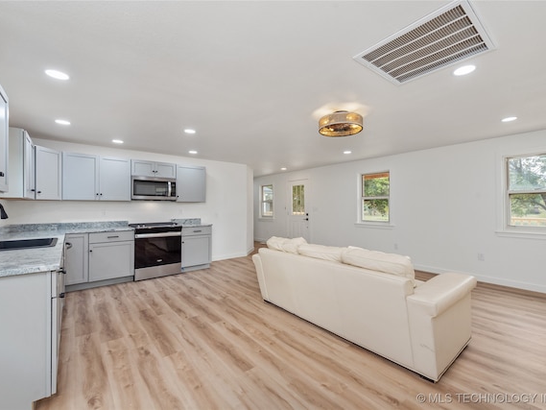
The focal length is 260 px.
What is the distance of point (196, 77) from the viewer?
7.15 feet

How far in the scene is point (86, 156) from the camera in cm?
430

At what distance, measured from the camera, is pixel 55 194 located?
4000mm

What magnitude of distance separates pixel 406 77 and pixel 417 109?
0.87 meters

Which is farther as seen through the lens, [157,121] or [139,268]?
[139,268]

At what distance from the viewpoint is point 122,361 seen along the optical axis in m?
2.19

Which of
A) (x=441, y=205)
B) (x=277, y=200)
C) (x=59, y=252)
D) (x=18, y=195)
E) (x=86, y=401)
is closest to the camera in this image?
(x=86, y=401)

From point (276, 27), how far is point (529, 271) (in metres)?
4.80

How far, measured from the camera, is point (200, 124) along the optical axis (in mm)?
3393

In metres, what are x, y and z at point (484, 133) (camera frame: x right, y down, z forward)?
(3.19, -1.07, 3.71)

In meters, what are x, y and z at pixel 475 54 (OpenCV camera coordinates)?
(1.42, -1.06, 1.73)

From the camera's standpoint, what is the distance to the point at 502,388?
1.72m

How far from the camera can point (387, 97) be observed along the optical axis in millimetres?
2478

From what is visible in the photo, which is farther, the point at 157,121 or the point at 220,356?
the point at 157,121

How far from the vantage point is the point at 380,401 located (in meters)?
1.64

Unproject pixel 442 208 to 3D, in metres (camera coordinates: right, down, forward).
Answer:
(3.12, 0.07, 4.56)

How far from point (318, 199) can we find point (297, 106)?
4.45m

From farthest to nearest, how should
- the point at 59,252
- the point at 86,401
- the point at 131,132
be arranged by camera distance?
the point at 131,132
the point at 59,252
the point at 86,401

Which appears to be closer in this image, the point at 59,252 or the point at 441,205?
the point at 59,252

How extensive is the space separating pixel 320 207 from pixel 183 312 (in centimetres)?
460

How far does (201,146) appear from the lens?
181 inches

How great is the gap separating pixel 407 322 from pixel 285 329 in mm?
1237

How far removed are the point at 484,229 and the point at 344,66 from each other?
3.91 m
